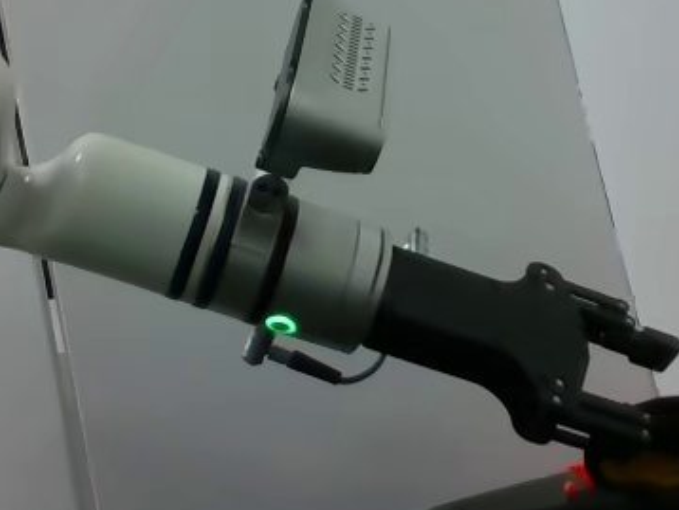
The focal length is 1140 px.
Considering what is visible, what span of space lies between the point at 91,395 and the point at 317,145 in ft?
0.941

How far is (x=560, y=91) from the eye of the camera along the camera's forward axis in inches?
32.59

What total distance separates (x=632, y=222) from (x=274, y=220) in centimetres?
41.3

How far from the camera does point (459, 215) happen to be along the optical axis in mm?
776

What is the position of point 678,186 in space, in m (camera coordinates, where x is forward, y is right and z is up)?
(0.774, 0.228, 0.046)

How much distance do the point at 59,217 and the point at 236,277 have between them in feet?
0.248

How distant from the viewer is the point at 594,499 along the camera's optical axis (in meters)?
0.527

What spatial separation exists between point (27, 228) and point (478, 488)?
0.384 metres

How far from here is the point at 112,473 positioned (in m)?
0.677

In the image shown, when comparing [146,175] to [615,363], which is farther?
[615,363]

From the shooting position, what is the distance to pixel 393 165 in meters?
0.765

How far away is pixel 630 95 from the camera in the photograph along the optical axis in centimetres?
80.1

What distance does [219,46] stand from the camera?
74.4 cm

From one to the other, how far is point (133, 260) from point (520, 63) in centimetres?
43.1

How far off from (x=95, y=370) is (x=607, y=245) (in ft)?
1.210

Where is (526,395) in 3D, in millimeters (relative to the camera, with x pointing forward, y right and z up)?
(488, 79, -59)

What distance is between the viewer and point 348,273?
477 mm

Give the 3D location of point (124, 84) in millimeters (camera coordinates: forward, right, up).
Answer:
(721, -136, 108)

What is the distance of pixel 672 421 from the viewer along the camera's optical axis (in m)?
0.498

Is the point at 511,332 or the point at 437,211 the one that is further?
the point at 437,211

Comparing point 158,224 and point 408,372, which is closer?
point 158,224
